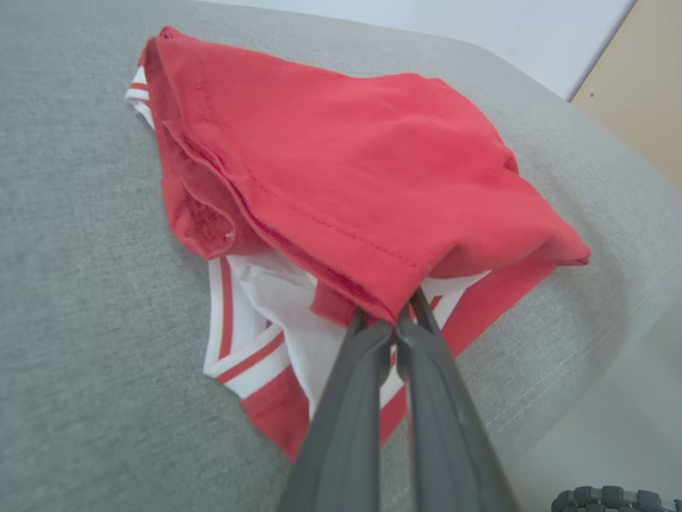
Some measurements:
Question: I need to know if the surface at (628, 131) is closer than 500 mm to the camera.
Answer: no

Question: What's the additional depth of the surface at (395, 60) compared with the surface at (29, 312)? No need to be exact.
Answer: Just about 255 mm.

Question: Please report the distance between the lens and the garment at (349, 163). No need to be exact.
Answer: The camera is 163 mm from the garment at (349, 163).

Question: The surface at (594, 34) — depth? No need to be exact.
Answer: Roughly 990 mm from the viewpoint.

